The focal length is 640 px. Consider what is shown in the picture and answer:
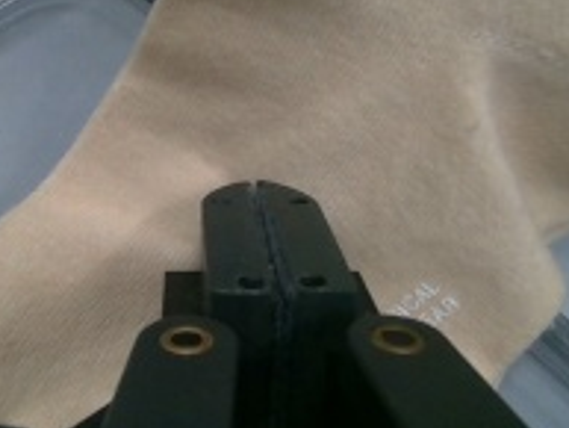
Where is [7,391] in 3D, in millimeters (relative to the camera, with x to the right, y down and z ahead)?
(-37, 24, 82)

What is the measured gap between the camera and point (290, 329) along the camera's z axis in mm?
72

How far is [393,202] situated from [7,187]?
0.248 ft

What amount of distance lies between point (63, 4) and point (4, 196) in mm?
51

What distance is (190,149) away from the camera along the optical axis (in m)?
0.097

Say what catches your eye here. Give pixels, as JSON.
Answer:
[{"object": "beige sock", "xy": [387, 98]}]

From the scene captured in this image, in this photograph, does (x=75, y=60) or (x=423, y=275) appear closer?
(x=423, y=275)

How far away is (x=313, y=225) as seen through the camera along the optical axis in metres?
0.086

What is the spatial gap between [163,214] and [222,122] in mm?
17

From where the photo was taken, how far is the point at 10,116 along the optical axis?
0.426ft

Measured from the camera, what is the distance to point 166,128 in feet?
0.313

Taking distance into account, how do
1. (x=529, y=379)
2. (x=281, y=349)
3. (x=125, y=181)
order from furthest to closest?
(x=529, y=379) > (x=125, y=181) > (x=281, y=349)

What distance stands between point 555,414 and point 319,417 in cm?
6.8

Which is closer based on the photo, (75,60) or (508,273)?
(508,273)

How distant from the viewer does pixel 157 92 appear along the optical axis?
0.094 m

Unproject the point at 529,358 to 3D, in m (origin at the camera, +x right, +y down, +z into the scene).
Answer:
(0.045, 0.027, 0.128)

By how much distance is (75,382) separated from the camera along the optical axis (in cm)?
8.6

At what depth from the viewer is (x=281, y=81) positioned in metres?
0.097
